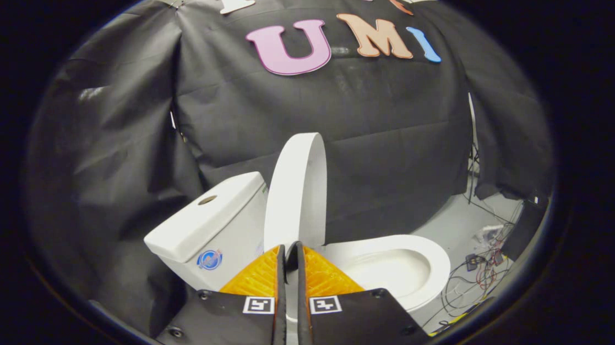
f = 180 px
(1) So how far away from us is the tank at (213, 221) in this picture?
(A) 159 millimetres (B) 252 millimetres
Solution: B
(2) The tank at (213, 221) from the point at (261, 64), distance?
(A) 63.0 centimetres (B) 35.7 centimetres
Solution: A
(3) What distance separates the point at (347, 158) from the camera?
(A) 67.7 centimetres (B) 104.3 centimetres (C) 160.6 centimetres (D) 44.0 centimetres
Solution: A
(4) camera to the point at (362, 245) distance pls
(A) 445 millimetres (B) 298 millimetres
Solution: A
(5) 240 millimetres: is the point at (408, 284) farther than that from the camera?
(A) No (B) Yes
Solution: B
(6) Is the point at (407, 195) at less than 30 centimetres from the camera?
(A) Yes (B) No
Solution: B
